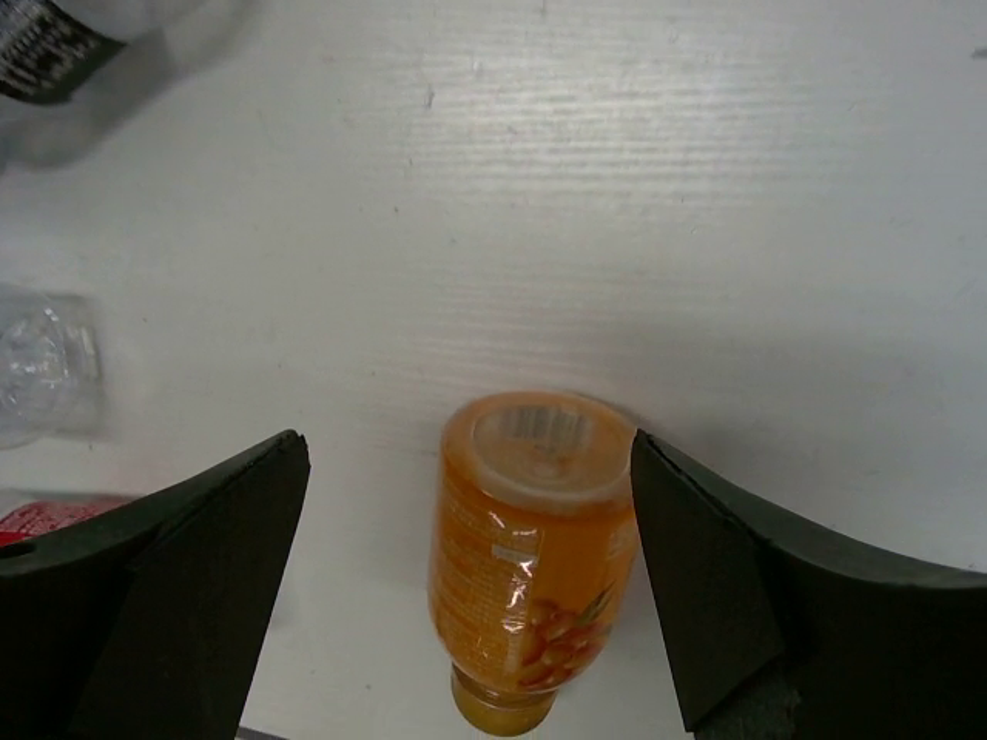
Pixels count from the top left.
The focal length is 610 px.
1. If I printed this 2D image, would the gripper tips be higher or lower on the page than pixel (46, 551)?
higher
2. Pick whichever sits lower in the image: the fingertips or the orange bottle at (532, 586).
the orange bottle at (532, 586)
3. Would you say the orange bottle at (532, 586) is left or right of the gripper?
right
